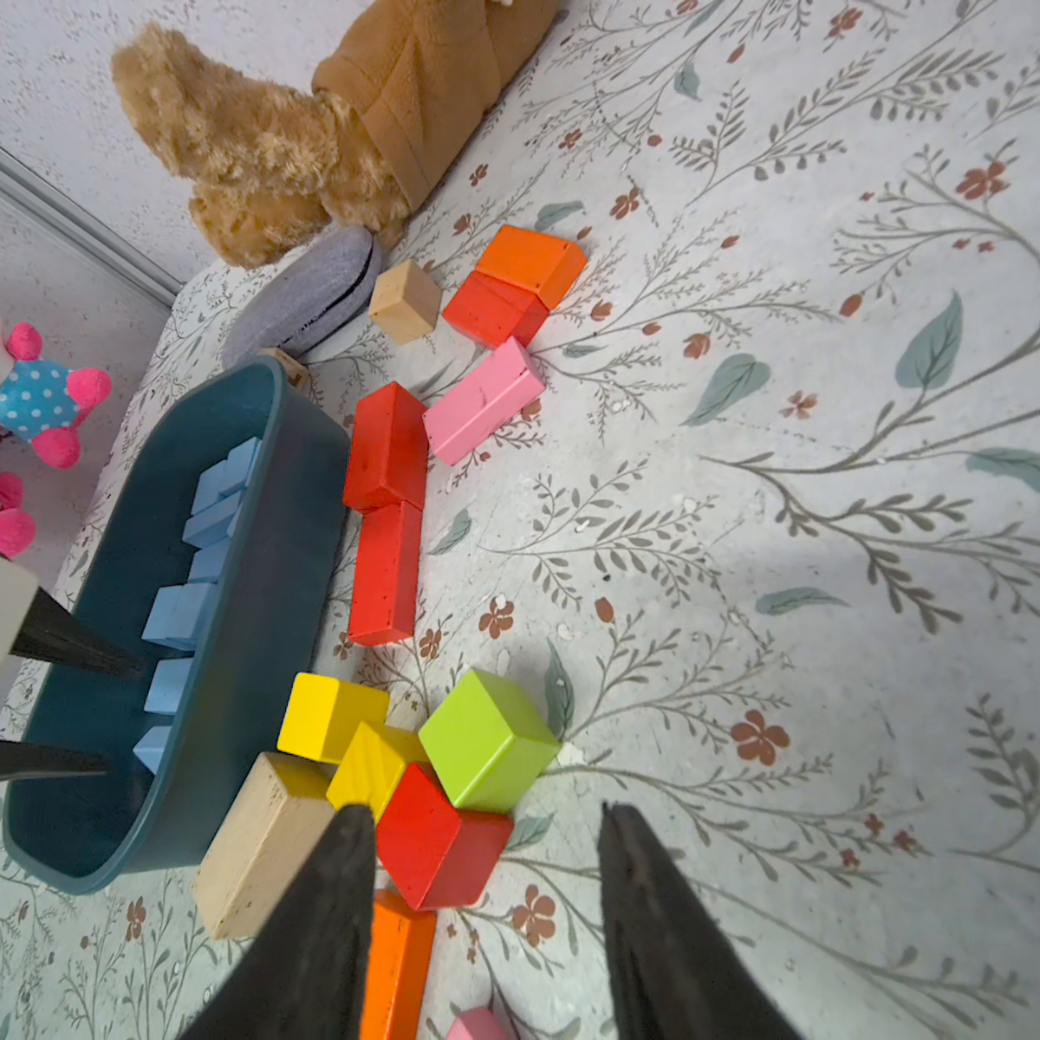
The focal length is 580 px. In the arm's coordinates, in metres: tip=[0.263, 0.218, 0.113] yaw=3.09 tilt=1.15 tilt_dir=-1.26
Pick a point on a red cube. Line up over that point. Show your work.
Red cube: at (438, 842)
Spot straight below the gripper: (712, 866)
Error right in the image ≈ -0.073 m
Error up in the image ≈ 0.005 m
Image right, in the arm's axes = (cos(yaw), sin(yaw)) = (cos(3.09), sin(3.09)) = (-0.999, 0.052)
Image up, in the arm's axes = (-sin(yaw), cos(yaw)) = (-0.052, -0.999)
Move = error right × image right + error up × image up = -0.073 × (-0.999, 0.052) + 0.005 × (-0.052, -0.999) = (0.073, -0.009) m
New position = tip + move = (0.263, 0.218) + (0.073, -0.009) = (0.336, 0.209) m
Distance to move = √(0.073² + (-0.009)²) = 0.074 m
Lined up before moving (within 0.02 m)? 0.074 ≥ 0.02, so no
